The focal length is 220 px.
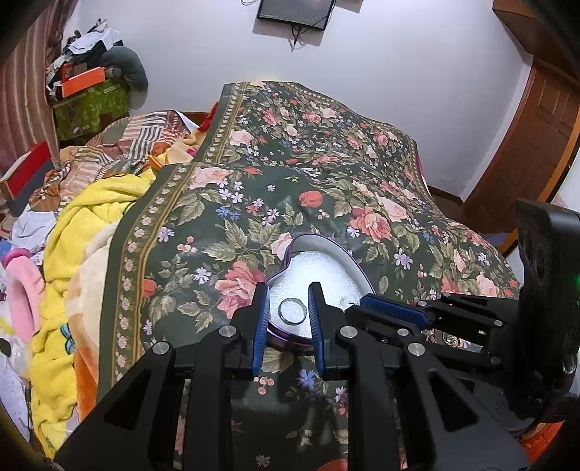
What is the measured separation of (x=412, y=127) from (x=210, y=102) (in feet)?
4.798

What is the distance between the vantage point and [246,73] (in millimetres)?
1094

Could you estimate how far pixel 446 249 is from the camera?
26.3 centimetres

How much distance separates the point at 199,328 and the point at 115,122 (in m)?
1.048

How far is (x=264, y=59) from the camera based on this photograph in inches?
40.73

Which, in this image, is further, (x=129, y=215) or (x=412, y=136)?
(x=412, y=136)

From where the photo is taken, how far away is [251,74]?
3.610 ft

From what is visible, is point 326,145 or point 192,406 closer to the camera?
point 192,406

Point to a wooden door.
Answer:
[537, 137]

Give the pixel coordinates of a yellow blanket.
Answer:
[65, 253]

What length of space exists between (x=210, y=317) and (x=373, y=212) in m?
0.220

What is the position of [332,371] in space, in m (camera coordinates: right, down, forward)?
(0.014, 0.046, 0.062)

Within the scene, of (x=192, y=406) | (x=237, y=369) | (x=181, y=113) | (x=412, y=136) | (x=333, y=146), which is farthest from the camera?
(x=412, y=136)

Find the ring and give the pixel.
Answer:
[292, 311]

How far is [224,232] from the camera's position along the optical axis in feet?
0.685

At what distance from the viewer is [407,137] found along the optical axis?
74.4 cm

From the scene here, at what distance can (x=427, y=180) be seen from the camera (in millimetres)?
1748

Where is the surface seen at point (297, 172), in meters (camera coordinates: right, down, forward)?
(0.009, -0.082, 0.294)

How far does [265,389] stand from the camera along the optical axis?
0.406ft

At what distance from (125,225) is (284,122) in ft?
1.636
